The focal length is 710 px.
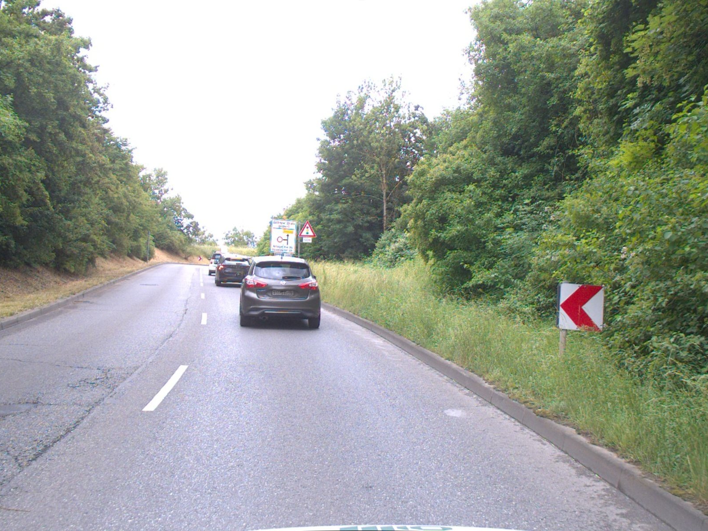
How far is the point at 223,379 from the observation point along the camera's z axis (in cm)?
903

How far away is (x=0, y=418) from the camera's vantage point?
6.65 metres

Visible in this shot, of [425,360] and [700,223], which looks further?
[425,360]

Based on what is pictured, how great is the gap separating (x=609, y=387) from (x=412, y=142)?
168 feet

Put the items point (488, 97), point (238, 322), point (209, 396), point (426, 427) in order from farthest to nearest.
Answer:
point (488, 97) → point (238, 322) → point (209, 396) → point (426, 427)

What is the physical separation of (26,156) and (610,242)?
51.4 ft

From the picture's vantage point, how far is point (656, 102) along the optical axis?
38.9ft

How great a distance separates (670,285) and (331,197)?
4993 cm

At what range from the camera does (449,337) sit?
11028mm

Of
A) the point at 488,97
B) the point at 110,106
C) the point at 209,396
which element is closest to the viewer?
the point at 209,396

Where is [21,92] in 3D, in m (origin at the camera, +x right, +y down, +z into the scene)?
(-9.29, -4.62, 19.99)

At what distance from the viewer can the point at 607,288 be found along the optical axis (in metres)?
8.06

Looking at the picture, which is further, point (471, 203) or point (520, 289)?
point (471, 203)

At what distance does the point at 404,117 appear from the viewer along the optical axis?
49513 mm

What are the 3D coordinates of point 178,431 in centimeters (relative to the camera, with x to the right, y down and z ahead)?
(-155, 140, 635)

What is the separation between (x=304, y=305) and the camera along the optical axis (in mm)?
15224

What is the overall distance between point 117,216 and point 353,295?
66.6 ft

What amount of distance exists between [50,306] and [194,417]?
12.0m

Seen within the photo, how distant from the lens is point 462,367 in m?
9.52

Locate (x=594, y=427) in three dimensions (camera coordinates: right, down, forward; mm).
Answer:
(2015, 1292, 5980)

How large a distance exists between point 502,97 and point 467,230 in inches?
141

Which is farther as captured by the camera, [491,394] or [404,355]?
[404,355]

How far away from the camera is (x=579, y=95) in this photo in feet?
44.1
